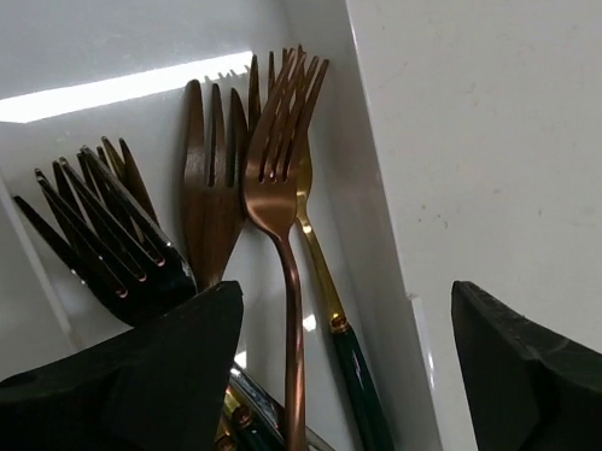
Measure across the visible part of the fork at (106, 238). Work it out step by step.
Real size ≈ 2.5 cm
Edge pixels: (71, 270), (141, 209)
Apparent size = √((141 − 71)² + (270 − 209)²) = 93 px
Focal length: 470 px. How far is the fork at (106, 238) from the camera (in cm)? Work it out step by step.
Depth = focal length × real size ÷ apparent size = 470 × 2.5 ÷ 93 = 12.6 cm
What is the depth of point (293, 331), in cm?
17.0
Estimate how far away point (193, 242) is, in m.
0.150
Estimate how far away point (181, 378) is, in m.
0.102
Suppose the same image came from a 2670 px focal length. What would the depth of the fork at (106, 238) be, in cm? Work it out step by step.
Depth = focal length × real size ÷ apparent size = 2670 × 2.5 ÷ 93 = 71.8 cm
